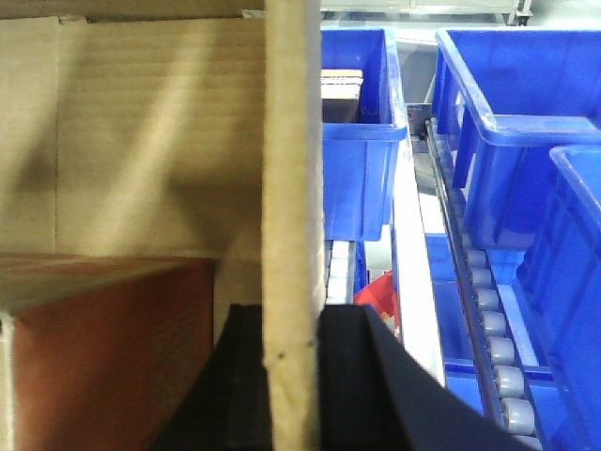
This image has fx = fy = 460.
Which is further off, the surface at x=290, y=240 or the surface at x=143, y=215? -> surface at x=143, y=215
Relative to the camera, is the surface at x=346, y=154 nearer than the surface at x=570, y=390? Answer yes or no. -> no
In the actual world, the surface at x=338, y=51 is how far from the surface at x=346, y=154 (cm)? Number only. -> 43.9
